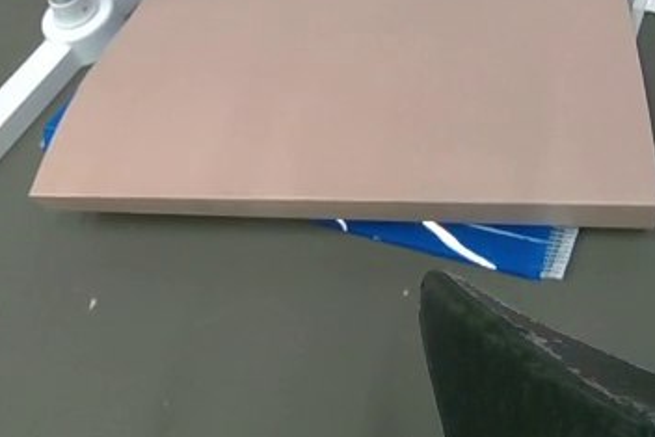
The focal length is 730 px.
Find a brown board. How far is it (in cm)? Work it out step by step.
Position in the image: (369, 71)
Edges: (103, 54), (641, 70)
Apparent size = sqrt((641 - 103)^2 + (70 - 54)^2) = 538 px
Real size ≈ 30.8 cm
Distance from the camera = focal length * real size / apparent size = 730 * 30.8 / 538 = 41.8 cm
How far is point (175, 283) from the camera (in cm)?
39.3
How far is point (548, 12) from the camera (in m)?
0.392
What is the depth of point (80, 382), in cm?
37.5
